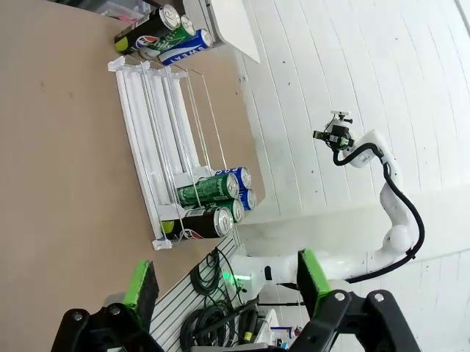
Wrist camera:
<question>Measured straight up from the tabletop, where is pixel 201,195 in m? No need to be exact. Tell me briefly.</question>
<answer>It's 0.08 m up.</answer>
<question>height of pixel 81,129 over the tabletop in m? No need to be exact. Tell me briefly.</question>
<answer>It's 0.00 m up.</answer>
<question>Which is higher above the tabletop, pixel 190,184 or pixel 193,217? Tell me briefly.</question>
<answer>Pixel 193,217 is higher.</answer>
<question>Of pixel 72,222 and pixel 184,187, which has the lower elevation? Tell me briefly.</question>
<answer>It's pixel 72,222.</answer>
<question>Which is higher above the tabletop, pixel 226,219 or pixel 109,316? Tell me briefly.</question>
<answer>Pixel 109,316 is higher.</answer>
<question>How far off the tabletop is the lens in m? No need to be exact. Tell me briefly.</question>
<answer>The camera is at 0.37 m.</answer>
